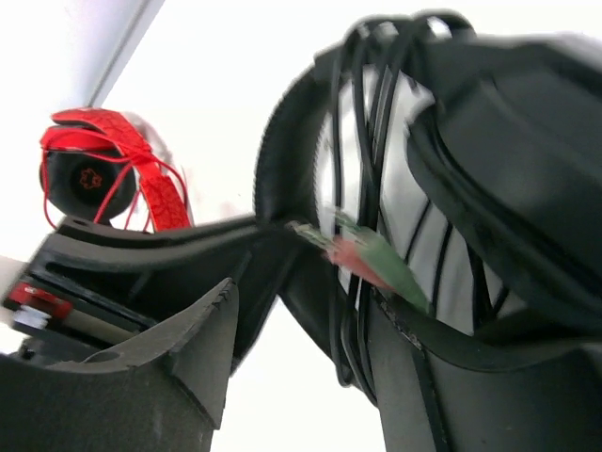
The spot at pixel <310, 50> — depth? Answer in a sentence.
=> Along the camera's viewing axis, the spot at pixel <310, 50> is 7.9 inches out.
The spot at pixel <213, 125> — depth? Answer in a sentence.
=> Along the camera's viewing axis, the spot at pixel <213, 125> is 11.1 inches out.
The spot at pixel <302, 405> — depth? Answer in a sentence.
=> Along the camera's viewing axis, the spot at pixel <302, 405> is 11.0 inches out.
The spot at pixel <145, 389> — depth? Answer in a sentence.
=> Along the camera's viewing axis, the spot at pixel <145, 389> is 2.4 inches out.
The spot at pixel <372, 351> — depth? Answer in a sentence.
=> Along the camera's viewing axis, the spot at pixel <372, 351> is 5.0 inches out.
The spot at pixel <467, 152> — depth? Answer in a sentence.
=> Along the camera's viewing axis, the spot at pixel <467, 152> is 3.7 inches out.
